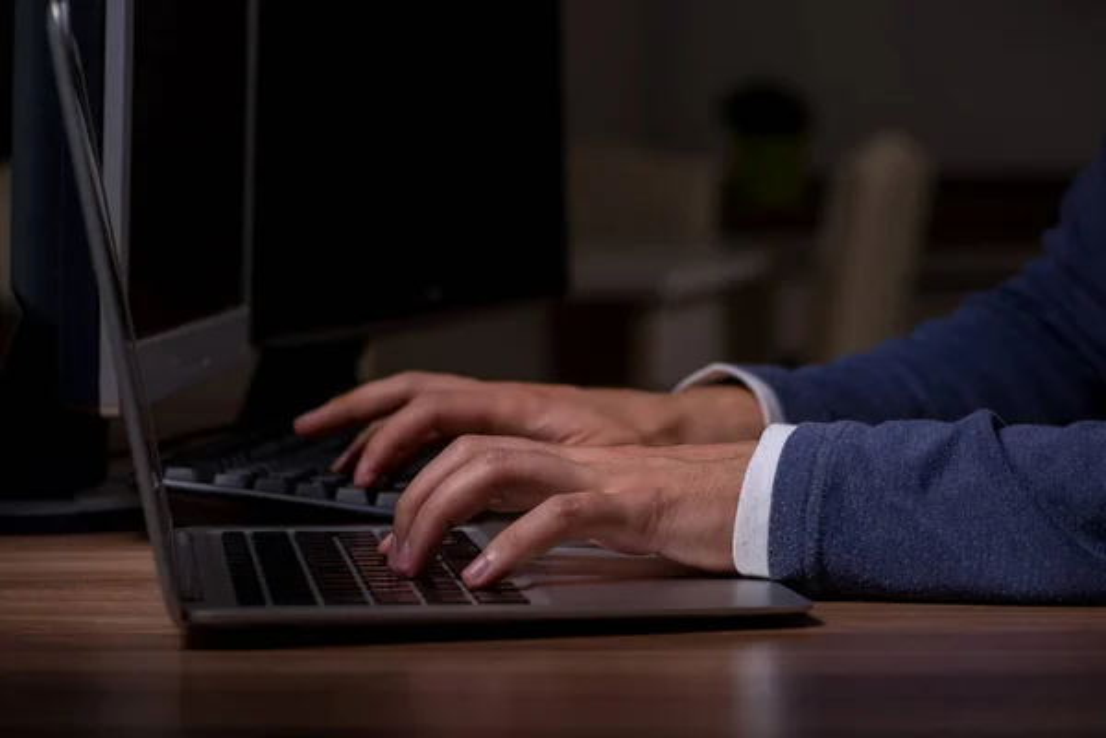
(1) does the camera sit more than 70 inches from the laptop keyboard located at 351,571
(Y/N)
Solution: N
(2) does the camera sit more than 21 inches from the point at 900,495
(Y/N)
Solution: Y
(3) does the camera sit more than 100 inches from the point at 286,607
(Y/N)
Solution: N
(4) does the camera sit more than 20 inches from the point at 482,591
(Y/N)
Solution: Y
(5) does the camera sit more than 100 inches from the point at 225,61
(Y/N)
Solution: N
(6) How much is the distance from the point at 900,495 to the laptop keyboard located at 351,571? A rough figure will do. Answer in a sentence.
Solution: From the point at 900,495 to the laptop keyboard located at 351,571 it is 20 centimeters.
